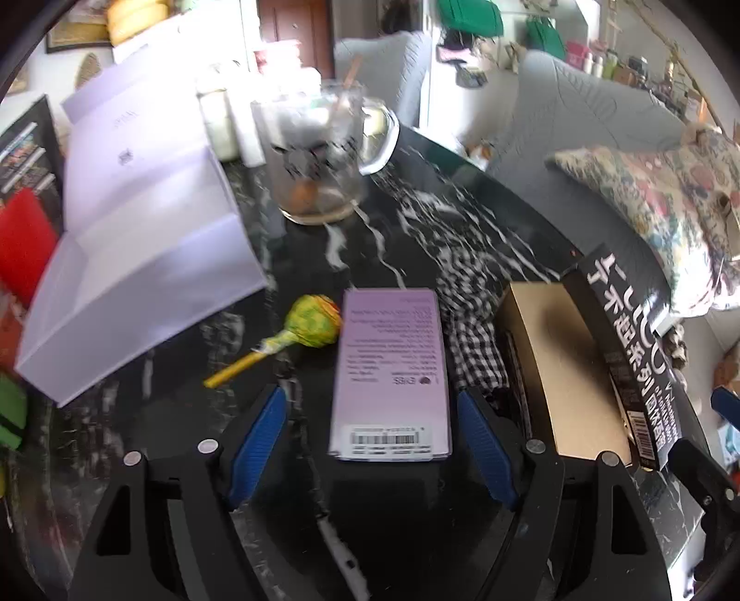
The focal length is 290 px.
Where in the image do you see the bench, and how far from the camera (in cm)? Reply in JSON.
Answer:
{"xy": [416, 230], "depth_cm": 21.5}

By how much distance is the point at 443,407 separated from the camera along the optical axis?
0.374ft

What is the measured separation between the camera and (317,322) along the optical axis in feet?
0.446

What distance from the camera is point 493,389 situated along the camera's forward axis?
0.386 feet

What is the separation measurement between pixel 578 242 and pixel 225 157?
533mm

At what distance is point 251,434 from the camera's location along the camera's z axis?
0.252ft

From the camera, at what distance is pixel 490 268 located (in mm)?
189

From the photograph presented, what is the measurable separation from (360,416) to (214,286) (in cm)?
12.1

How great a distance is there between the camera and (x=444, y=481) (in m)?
0.109

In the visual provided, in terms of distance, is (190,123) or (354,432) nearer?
(354,432)

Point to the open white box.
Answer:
(138,258)

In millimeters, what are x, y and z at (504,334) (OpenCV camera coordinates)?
(69, 10, 133)

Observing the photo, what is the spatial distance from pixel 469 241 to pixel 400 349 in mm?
127

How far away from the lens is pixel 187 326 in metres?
0.164

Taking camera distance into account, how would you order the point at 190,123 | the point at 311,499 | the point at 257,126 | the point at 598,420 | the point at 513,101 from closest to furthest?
the point at 598,420 → the point at 311,499 → the point at 257,126 → the point at 190,123 → the point at 513,101

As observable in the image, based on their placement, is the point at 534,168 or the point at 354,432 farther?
the point at 534,168

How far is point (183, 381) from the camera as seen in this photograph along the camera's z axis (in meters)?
0.140

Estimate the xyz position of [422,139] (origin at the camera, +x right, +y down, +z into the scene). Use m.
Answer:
(0.081, -0.262, 0.365)

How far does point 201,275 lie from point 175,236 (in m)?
0.130
